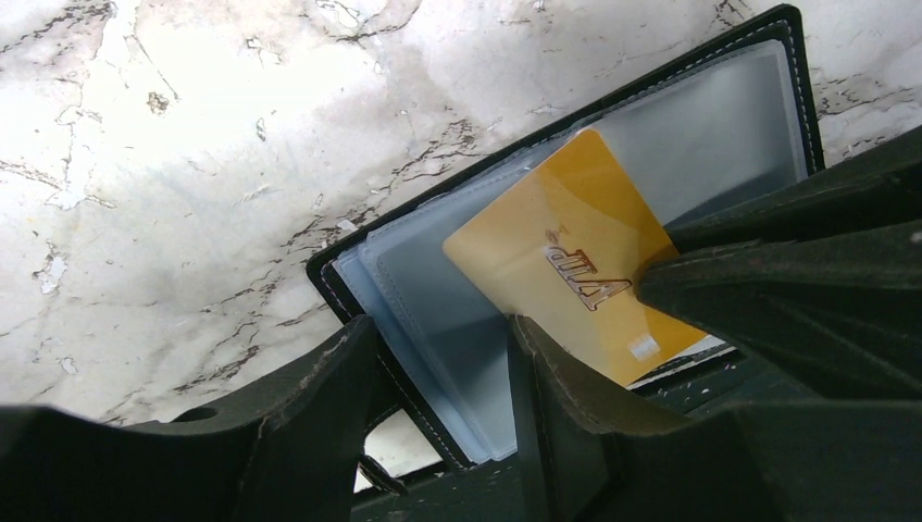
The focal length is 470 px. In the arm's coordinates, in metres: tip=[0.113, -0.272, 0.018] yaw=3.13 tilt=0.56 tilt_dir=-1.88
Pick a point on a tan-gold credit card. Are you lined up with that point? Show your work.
Tan-gold credit card: pixel (555, 250)
Going straight down, the gripper lands at: (440, 320)
Offset right in the image: about 0.033 m
Offset up in the image: about 0.024 m
Image right, in the arm's axes = (cos(yaw), sin(yaw)) = (cos(3.13), sin(3.13)) = (-1.000, 0.012)
Image up, in the arm's axes = (-sin(yaw), cos(yaw)) = (-0.012, -1.000)
Move = offset right * image right + offset up * image up = 0.033 * (-1.000, 0.012) + 0.024 * (-0.012, -1.000) = (-0.033, -0.024) m
Target = tip + move = (0.113, -0.272) + (-0.033, -0.024) = (0.080, -0.296) m
Distance to move = sqrt((-0.033)^2 + (-0.024)^2) = 0.041 m
Lined up (within 0.02 m)? 0.041 >= 0.02, so no
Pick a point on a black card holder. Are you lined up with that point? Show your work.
Black card holder: pixel (776, 26)
Going straight down, the gripper lands at: (440, 320)
Offset right in the image: about 0.106 m
Offset up in the image: about 0.089 m
Image right, in the arm's axes = (cos(yaw), sin(yaw)) = (cos(3.13), sin(3.13)) = (-1.000, 0.012)
Image up, in the arm's axes = (-sin(yaw), cos(yaw)) = (-0.012, -1.000)
Move = offset right * image right + offset up * image up = 0.106 * (-1.000, 0.012) + 0.089 * (-0.012, -1.000) = (-0.107, -0.088) m
Target = tip + move = (0.113, -0.272) + (-0.107, -0.088) = (0.006, -0.360) m
Distance to move = sqrt((-0.107)^2 + (-0.088)^2) = 0.139 m
Lined up (within 0.02 m)? 0.139 >= 0.02, so no
